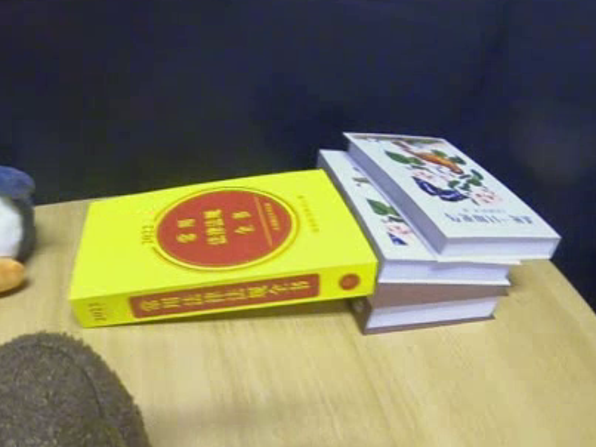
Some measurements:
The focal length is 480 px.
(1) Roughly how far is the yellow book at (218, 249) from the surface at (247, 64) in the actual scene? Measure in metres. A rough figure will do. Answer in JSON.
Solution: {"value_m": 0.31}
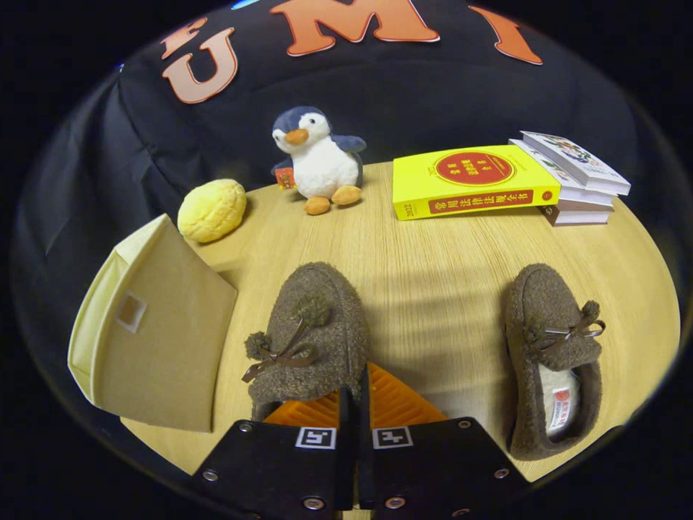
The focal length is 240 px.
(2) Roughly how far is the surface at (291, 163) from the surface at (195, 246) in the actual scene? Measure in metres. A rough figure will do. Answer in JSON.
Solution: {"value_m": 0.33}
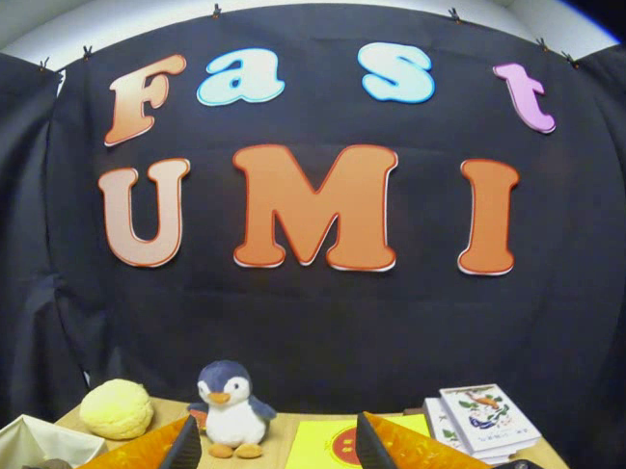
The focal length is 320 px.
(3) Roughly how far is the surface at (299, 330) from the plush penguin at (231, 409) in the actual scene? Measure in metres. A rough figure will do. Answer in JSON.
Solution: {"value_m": 0.28}
